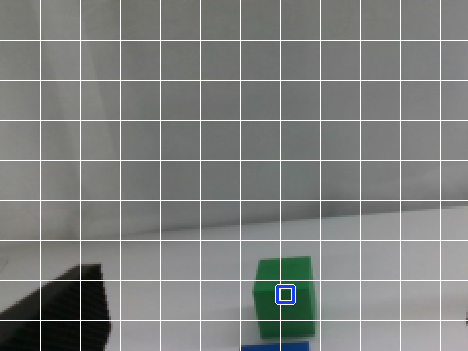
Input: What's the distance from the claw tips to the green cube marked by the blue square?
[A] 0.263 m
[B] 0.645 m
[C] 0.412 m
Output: A
